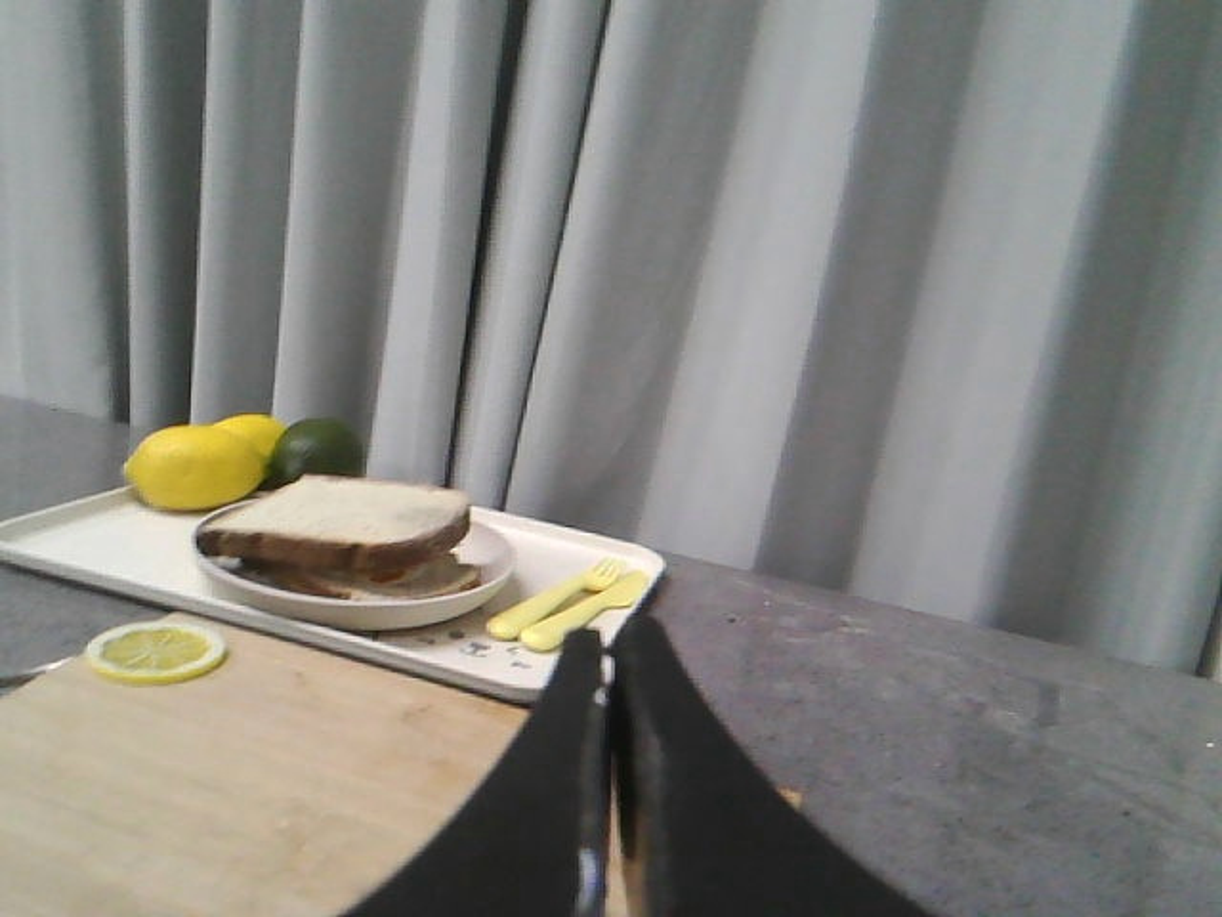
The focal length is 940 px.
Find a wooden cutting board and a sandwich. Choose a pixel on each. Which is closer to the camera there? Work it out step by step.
Wooden cutting board: at (270, 784), depth ≈ 36.3 cm
Sandwich: at (329, 535), depth ≈ 54.2 cm
Comparison: 36.3 < 54.2
Closer: wooden cutting board
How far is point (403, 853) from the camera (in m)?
0.336
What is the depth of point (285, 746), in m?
0.390
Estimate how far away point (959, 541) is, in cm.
74.0
